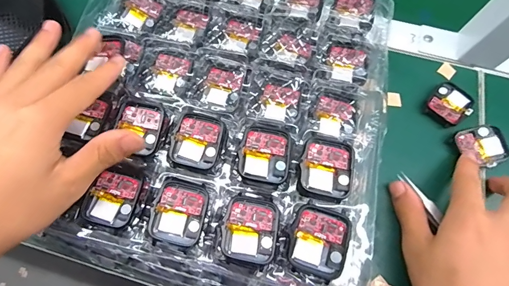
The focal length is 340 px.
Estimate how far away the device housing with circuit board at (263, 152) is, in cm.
25.9
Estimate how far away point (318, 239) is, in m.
0.23
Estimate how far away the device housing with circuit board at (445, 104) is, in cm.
34.7
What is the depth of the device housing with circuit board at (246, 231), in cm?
23.9
